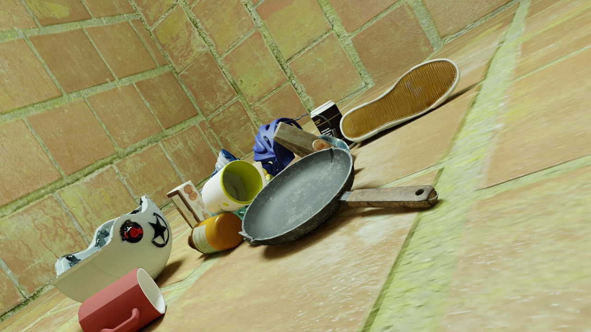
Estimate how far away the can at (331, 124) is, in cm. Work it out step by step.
Edge pixels: (325, 103), (349, 145)
Real size ~ 12.5 cm
Apparent size = sqrt((349 - 325)**2 + (145 - 103)**2) = 48 px
Focal length ~ 420 px
Distance = focal length * real size / apparent size = 420 * 12.5 / 48 = 109.4 cm
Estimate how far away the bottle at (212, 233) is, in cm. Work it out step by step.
Edge pixels: (187, 240), (241, 227)
Real size ~ 11.0 cm
Apparent size = sqrt((241 - 187)**2 + (240 - 227)**2) = 56 px
Distance = focal length * real size / apparent size = 420 * 11.0 / 56 = 82.5 cm
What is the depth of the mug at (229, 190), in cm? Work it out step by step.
Edge pixels: (208, 210), (257, 168)
Real size ~ 12.1 cm
Apparent size = sqrt((257 - 208)**2 + (210 - 168)**2) = 65 px
Distance = focal length * real size / apparent size = 420 * 12.1 / 65 = 78.2 cm
